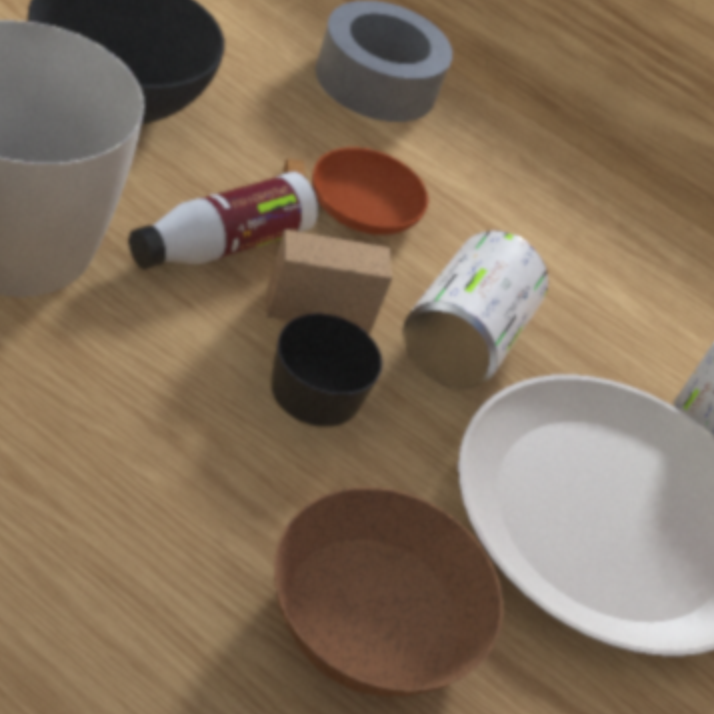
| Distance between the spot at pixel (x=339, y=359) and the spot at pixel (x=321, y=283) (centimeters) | 5.6 |
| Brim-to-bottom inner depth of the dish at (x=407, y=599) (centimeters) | 3.5 |
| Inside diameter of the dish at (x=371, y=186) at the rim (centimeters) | 9.4 |
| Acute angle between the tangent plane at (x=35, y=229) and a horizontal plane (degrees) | 84 |
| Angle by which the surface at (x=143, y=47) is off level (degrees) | 49 |
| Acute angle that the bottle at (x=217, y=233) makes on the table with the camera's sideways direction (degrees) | 38 |
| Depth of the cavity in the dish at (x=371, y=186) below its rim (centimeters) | 1.7 |
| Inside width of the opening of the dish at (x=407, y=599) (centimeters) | 13.8 |
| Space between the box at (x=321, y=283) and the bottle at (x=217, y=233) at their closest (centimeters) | 2.8 |
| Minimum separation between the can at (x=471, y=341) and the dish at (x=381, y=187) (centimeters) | 5.4 |
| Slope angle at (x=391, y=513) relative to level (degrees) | 67 |
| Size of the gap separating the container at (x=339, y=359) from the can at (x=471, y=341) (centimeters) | 3.4 |
